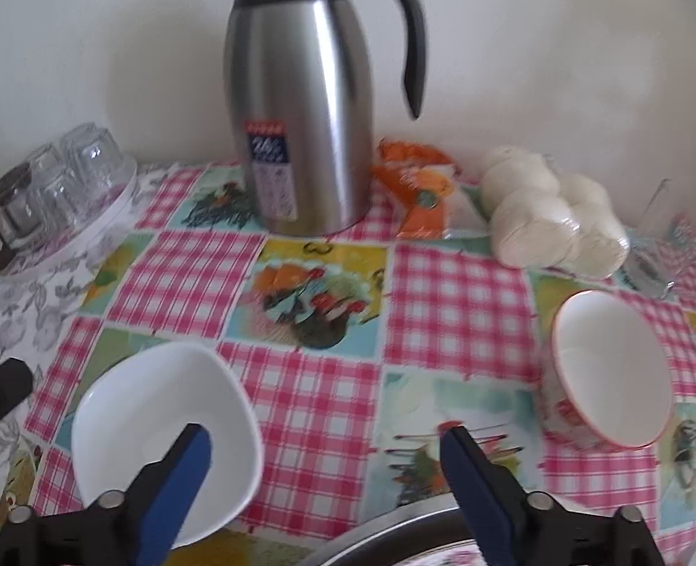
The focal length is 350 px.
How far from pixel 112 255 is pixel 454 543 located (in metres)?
0.399

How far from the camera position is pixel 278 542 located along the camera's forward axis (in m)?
0.161

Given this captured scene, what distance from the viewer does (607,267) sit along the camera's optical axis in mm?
277

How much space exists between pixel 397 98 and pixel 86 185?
0.400 meters

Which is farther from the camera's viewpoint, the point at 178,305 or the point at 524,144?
the point at 524,144

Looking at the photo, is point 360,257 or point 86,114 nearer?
point 360,257

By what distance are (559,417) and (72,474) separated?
1.120ft

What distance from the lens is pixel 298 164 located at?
27.3 centimetres

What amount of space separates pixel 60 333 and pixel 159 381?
0.604 ft

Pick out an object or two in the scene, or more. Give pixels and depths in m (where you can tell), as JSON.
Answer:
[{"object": "steel thermos jug", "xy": [309, 100], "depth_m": 0.240}, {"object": "square white bowl", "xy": [163, 437]}, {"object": "table", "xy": [459, 295], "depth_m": 0.280}, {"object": "glass coffee pot", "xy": [5, 220]}, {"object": "orange packet", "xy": [416, 188], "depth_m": 0.308}]

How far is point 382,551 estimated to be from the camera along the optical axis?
0.121m

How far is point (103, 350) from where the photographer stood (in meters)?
0.246

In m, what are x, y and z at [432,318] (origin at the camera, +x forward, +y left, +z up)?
(0.266, -0.065, -0.026)

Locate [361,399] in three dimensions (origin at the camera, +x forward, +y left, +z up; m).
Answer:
(0.224, -0.010, -0.077)

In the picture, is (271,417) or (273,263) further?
(273,263)

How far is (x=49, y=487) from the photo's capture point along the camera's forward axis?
0.528 ft

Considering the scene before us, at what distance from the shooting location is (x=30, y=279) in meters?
0.311

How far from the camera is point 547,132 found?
36.3 cm
